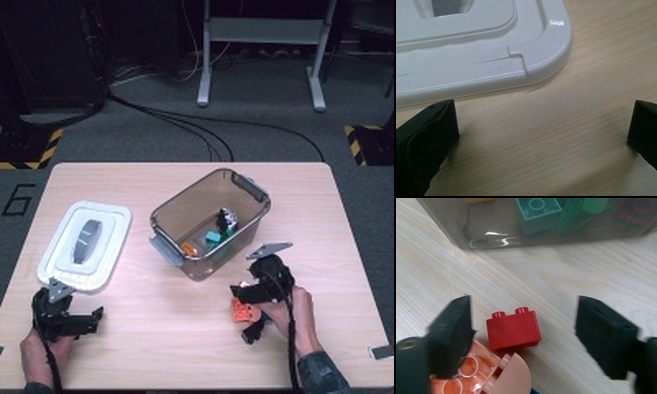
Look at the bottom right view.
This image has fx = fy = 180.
How broad is the small red plastic building brick located at (512, 329), in cm? Write numbers in words. two centimetres
Measure longest side of the small red plastic building brick located at (512, 329). (Unit: cm) Write numbers in words. three centimetres
What depth would a depth sensor at the camera report for the small red plastic building brick located at (512, 329), in cm? Write numbers in words. eleven centimetres
